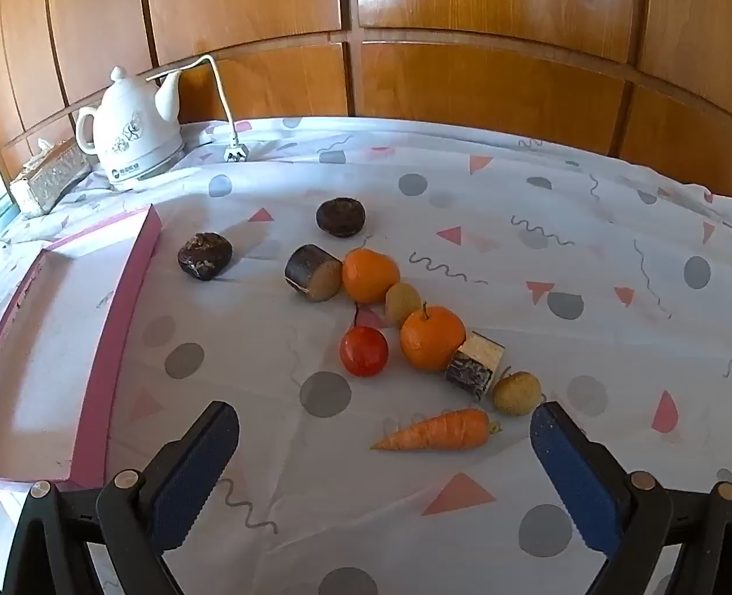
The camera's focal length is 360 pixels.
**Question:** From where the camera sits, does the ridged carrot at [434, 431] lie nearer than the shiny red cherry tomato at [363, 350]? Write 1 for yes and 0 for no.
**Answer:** 1

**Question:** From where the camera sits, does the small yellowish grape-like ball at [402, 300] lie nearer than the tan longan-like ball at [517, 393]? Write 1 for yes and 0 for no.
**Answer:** 0

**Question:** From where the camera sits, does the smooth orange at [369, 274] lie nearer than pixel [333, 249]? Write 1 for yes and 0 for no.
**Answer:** 1

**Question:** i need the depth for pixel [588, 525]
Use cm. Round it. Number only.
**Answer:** 6

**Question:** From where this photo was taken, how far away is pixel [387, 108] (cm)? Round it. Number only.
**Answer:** 46

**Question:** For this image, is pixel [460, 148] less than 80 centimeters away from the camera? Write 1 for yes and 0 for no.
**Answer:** 1

